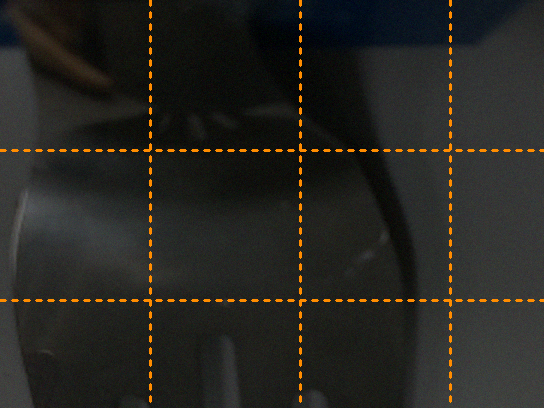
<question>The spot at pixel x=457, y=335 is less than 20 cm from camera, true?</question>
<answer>Yes.</answer>
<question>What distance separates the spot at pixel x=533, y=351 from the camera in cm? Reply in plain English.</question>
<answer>Somewhere near 8.3 cm.</answer>
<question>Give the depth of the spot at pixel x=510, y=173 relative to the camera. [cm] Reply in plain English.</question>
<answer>Looks like 7.5 cm.</answer>
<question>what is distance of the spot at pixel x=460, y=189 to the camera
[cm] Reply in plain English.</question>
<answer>Depth: 7.6 cm.</answer>
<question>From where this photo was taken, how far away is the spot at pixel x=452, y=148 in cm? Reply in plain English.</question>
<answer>Approximately 7.5 cm.</answer>
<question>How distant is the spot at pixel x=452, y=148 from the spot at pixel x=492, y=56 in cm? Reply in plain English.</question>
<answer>Somewhere around 1.0 cm.</answer>
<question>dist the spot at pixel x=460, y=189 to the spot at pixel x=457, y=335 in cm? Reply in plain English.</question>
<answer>Somewhere around 1.9 cm.</answer>
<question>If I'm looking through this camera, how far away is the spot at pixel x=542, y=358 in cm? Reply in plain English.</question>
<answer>Around 8.3 cm.</answer>
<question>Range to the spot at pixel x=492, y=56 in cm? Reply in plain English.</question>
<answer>Looks like 7.1 cm.</answer>
